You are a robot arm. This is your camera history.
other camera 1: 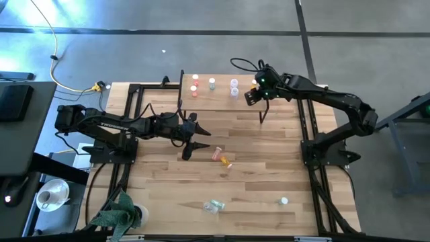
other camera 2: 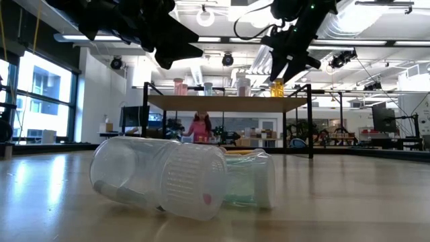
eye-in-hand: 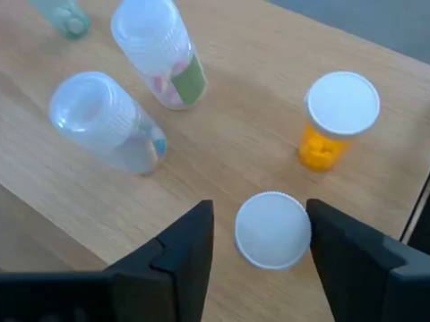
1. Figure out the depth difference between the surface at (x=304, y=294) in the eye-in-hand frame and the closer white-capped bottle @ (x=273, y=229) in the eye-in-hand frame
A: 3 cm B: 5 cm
B
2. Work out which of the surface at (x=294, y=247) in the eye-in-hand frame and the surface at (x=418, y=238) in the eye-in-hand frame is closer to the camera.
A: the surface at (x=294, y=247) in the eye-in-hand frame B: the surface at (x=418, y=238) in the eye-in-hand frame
A
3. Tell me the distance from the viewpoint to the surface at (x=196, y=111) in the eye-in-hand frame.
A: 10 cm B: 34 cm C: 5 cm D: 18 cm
D
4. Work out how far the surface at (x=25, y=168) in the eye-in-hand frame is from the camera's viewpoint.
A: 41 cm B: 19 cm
B
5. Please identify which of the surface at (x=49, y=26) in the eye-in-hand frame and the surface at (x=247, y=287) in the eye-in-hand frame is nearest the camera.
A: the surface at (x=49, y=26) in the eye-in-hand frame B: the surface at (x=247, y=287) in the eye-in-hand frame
B
